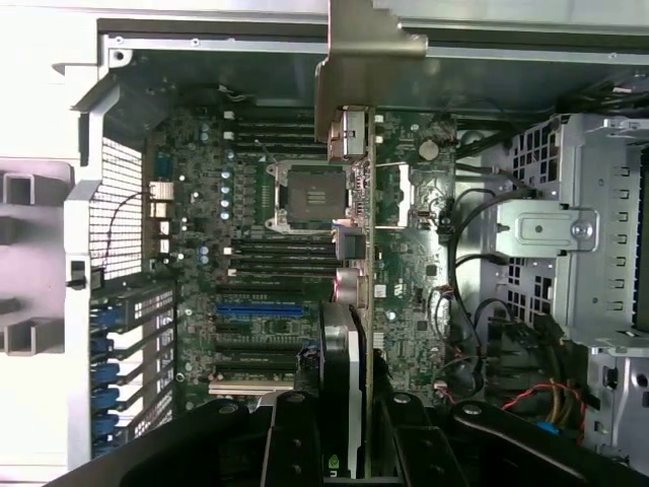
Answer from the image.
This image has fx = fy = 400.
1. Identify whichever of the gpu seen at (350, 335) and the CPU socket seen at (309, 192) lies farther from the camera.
The CPU socket
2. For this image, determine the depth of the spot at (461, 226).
Around 0.380 meters
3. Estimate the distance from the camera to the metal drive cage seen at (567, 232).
Around 0.333 meters
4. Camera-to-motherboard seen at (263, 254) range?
Around 0.410 meters
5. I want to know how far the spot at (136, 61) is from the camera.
Around 0.269 meters
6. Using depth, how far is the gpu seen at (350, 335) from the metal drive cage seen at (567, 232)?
Around 0.289 meters
